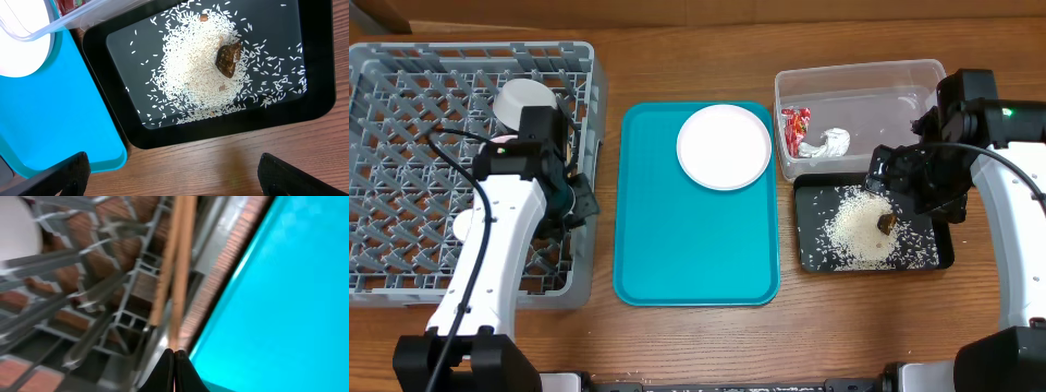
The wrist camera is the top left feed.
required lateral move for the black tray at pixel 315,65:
right
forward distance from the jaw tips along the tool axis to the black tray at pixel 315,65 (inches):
5.5
